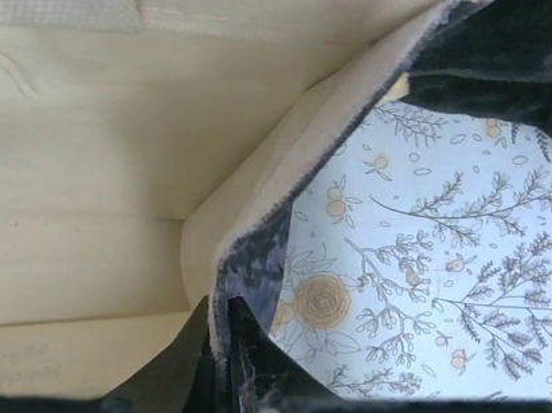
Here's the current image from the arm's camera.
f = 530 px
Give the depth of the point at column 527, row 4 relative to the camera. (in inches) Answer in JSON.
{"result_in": 8.1}
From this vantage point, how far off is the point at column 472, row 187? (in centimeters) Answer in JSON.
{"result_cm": 37.1}
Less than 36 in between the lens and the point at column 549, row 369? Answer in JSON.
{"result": true}
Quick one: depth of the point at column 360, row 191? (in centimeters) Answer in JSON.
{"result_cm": 36.4}
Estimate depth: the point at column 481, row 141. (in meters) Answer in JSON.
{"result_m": 0.369}
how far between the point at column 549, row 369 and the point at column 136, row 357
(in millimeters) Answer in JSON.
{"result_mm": 292}
